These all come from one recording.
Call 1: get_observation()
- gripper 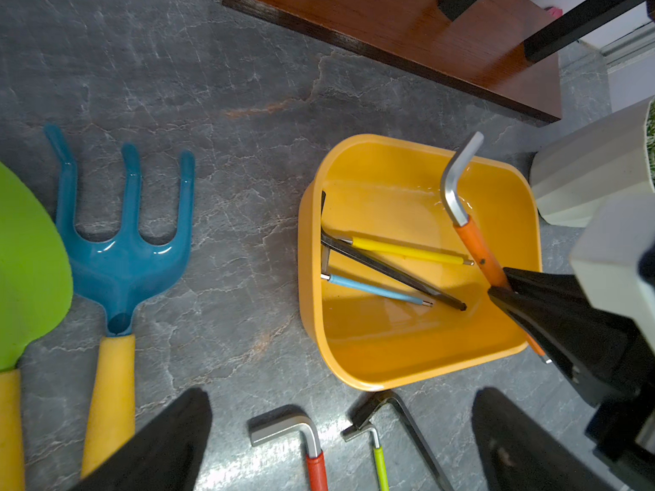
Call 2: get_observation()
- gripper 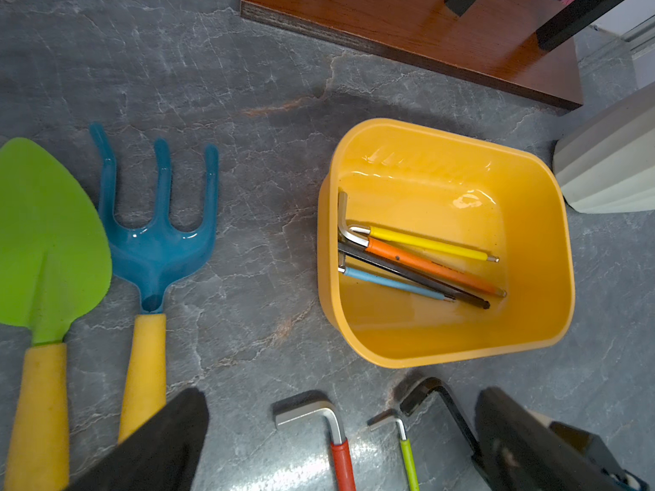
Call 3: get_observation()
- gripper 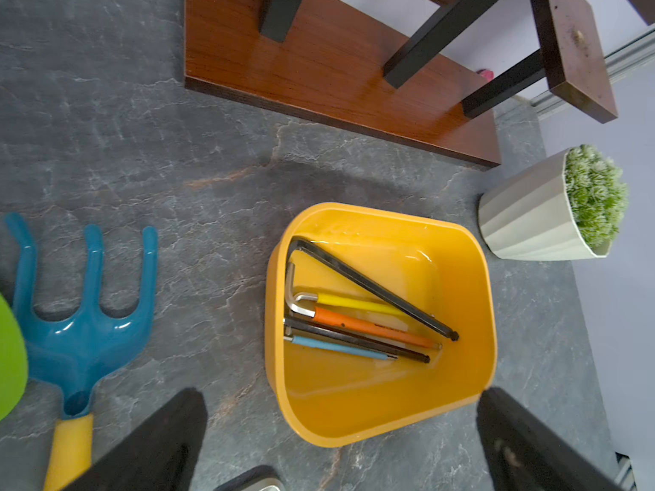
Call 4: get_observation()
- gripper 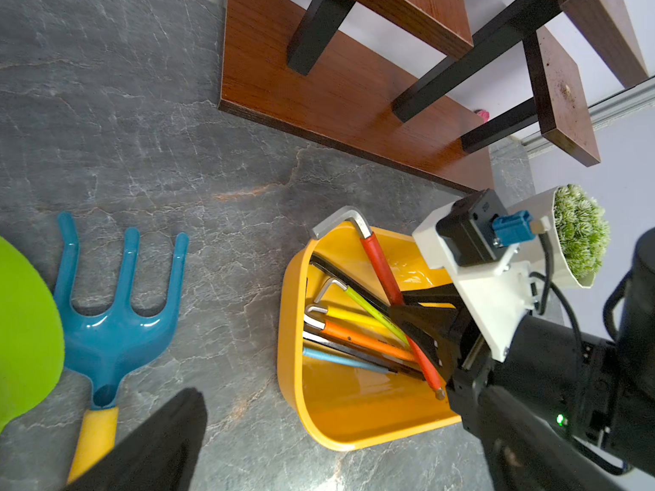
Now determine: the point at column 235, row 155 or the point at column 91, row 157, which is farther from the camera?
The point at column 235, row 155.
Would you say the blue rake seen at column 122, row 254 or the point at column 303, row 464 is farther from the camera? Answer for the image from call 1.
The point at column 303, row 464.
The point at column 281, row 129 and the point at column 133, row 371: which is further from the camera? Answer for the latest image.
The point at column 281, row 129.
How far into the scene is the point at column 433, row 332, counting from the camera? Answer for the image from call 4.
0.197 metres.
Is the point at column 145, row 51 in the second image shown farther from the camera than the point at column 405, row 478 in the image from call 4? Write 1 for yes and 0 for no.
0
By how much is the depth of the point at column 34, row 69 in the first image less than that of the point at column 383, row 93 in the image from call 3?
0.172 metres.
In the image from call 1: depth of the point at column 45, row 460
0.170 metres.
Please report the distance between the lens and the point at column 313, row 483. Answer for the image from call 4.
0.255 metres.
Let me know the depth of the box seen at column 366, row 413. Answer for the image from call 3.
0.227 metres.
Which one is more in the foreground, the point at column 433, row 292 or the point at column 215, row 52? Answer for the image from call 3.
The point at column 215, row 52.
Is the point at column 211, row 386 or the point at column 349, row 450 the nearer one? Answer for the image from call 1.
The point at column 211, row 386.
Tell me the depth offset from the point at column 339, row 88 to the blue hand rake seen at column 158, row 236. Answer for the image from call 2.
-0.071 metres.
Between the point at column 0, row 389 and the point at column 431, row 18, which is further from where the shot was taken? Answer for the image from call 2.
The point at column 431, row 18.
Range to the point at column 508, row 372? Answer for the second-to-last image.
0.406 metres.
